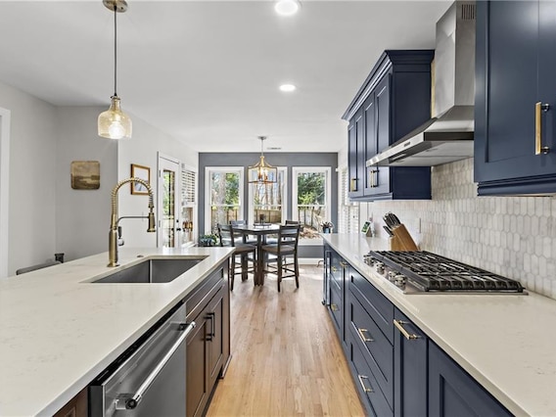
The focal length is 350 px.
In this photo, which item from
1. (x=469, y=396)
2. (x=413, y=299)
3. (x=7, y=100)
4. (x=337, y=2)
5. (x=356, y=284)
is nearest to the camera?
(x=469, y=396)

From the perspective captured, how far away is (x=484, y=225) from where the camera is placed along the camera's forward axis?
6.22 ft

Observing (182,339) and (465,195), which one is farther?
(465,195)

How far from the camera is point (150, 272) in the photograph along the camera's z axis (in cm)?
248

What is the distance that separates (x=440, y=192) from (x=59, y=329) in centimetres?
238

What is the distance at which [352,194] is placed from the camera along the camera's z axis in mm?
3872

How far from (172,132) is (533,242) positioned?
16.1ft

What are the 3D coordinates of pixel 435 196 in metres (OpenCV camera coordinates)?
(1.19, -0.09, 2.60)

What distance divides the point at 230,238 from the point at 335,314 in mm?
2442

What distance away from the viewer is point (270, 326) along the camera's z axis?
366cm

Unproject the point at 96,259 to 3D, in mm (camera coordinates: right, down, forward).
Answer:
(-1199, 340, 2342)

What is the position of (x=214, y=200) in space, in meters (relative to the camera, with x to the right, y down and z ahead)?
(-1.34, -0.18, 7.48)

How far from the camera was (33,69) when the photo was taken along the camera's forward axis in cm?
289

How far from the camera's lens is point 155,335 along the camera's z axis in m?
1.21

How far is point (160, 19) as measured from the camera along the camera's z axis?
208 centimetres

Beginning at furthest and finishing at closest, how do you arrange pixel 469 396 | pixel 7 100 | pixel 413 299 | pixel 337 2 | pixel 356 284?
pixel 7 100 → pixel 356 284 → pixel 337 2 → pixel 413 299 → pixel 469 396

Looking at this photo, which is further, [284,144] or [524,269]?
[284,144]

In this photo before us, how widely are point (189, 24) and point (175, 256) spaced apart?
1.51 metres

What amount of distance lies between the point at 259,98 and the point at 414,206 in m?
1.85

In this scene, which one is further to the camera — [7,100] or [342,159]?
[342,159]

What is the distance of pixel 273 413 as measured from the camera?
84.8 inches

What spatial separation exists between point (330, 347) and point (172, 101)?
2917mm

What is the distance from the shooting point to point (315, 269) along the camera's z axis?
6.77 meters
